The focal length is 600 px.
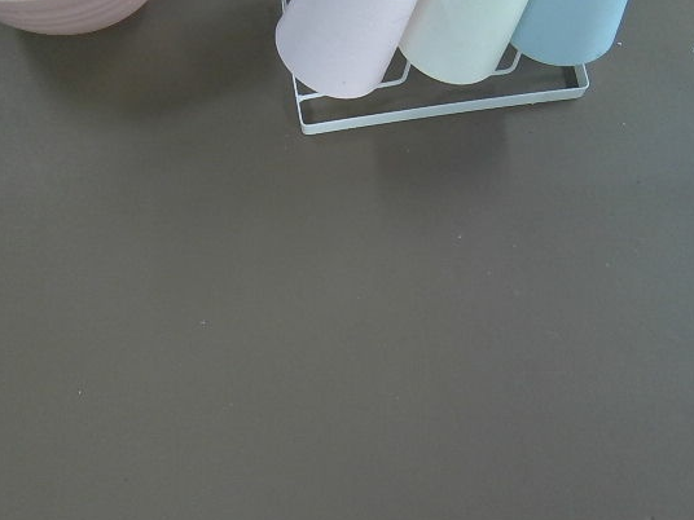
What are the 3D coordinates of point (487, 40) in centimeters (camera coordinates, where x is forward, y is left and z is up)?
(36.4, -8.5, 13.3)

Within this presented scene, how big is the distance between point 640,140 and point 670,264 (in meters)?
0.102

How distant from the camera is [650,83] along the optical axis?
48.7cm

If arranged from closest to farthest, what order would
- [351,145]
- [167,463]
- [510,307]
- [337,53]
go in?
[337,53] < [167,463] < [510,307] < [351,145]

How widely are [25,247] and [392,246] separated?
27.1cm

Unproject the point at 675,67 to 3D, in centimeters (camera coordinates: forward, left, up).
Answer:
(49.1, -26.8, 15.7)

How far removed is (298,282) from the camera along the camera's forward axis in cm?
43.9

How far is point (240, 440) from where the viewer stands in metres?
0.410

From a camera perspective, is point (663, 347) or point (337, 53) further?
point (663, 347)

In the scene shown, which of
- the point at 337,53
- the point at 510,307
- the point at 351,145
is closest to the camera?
the point at 337,53

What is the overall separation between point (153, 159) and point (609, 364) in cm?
36.9

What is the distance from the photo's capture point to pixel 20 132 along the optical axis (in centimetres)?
46.7

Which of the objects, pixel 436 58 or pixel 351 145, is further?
pixel 351 145

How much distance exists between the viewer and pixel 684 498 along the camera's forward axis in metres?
0.404

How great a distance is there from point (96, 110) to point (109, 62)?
4.3 cm

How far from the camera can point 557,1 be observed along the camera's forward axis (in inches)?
14.07

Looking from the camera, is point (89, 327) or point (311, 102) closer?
point (89, 327)

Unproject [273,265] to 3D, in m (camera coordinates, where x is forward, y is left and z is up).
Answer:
(0.442, 0.054, -0.004)

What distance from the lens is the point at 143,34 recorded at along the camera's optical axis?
49.2 centimetres

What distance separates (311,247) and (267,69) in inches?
6.08

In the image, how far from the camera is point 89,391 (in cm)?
41.7

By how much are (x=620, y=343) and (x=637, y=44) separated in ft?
0.822

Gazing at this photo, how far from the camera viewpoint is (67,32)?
0.445 meters
